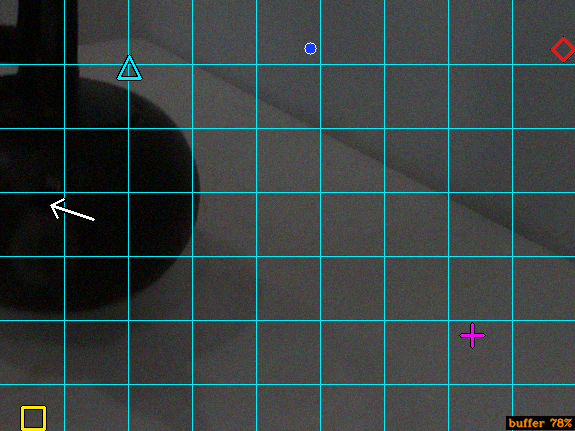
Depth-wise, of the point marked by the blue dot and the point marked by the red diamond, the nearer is the point marked by the red diamond.
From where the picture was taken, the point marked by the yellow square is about 38 centimeters away.
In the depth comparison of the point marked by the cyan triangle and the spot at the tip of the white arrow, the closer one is the spot at the tip of the white arrow.
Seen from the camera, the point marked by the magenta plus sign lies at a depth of 42 centimeters.
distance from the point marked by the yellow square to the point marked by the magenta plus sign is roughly 20 centimeters
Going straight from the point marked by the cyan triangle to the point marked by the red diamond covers 43 centimeters.
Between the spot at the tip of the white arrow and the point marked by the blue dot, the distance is 31 centimeters.
